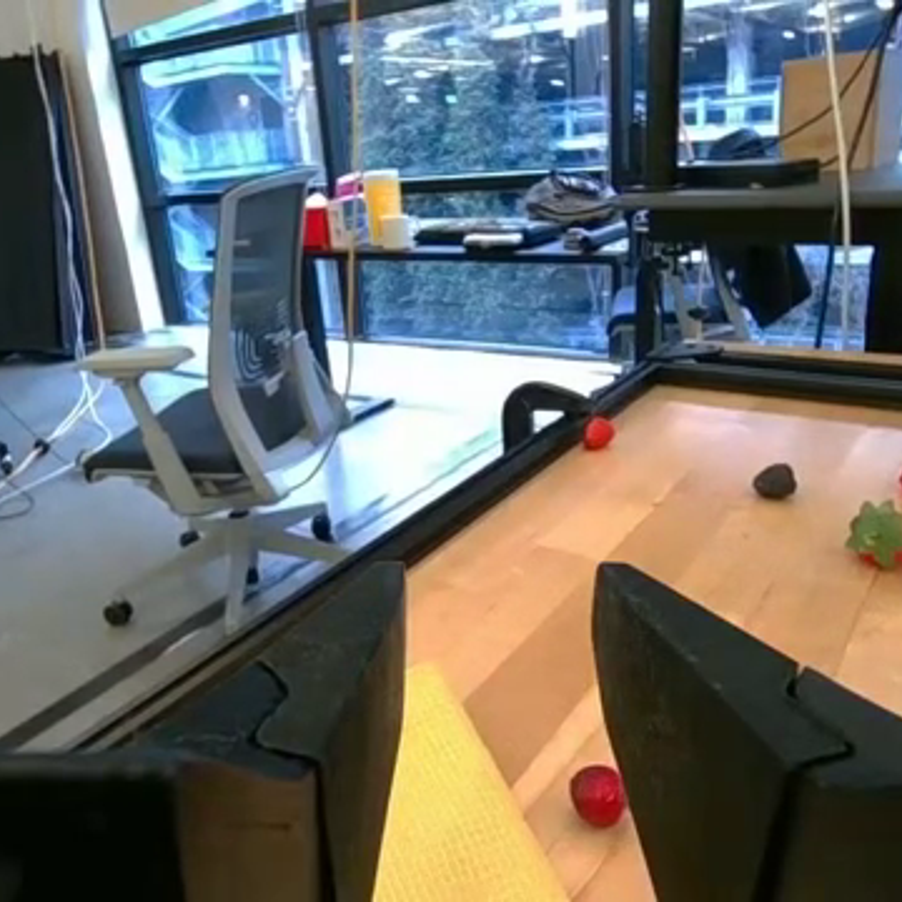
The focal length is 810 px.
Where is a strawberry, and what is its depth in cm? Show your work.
Pixel: (883, 527)
Opposite edges: (880, 504), (880, 567)
Apparent size = 567 − 504 = 63 px
Real size ≈ 3.6 cm
Distance from the camera = focal length × real size ÷ apparent size = 810 × 3.6 ÷ 63 = 46.3 cm
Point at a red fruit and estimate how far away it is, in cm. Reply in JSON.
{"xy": [600, 798], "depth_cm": 31.0}
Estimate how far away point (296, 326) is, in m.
2.009
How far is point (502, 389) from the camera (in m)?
3.688
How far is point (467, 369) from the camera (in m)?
4.004
